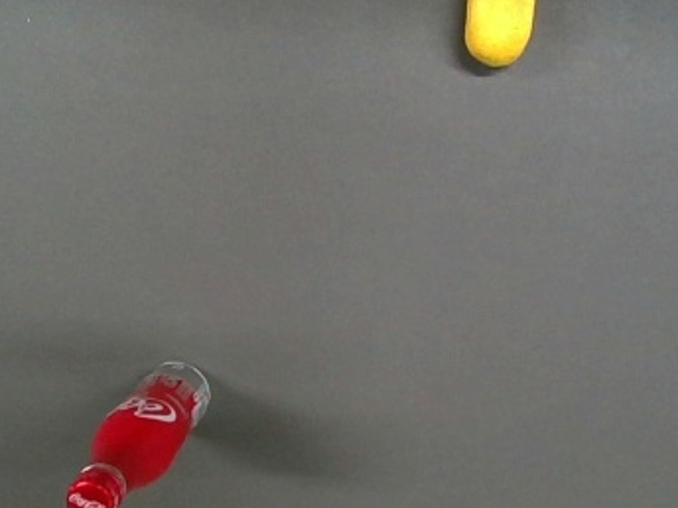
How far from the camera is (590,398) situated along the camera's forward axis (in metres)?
0.598

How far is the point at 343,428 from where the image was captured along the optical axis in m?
0.607

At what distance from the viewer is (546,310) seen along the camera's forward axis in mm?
589

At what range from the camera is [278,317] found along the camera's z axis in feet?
1.954

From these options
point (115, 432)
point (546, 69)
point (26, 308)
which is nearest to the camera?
point (115, 432)

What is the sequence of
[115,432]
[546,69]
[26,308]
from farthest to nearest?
[26,308]
[546,69]
[115,432]

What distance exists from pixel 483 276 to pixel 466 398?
100mm

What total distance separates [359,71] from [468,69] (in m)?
0.080

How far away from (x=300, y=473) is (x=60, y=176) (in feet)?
0.986

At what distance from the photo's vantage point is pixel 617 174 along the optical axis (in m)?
0.573

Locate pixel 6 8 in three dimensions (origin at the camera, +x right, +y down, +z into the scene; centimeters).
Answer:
(-24.4, -18.1, 56.8)

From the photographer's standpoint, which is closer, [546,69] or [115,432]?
[115,432]

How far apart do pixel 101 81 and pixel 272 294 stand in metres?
0.205

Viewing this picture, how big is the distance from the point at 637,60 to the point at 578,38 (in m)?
0.047

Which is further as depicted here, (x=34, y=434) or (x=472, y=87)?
(x=34, y=434)

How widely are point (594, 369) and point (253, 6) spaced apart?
38.2 centimetres

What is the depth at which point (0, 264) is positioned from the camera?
0.596 m

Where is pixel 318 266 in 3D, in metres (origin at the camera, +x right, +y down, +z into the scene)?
(-0.016, 0.010, 0.589)

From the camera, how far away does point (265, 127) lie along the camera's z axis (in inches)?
22.64

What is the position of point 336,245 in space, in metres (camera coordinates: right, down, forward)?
(-0.002, -0.006, 0.586)

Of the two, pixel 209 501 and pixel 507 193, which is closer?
pixel 507 193

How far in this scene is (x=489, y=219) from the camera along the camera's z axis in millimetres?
581

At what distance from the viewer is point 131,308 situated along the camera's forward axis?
0.598m
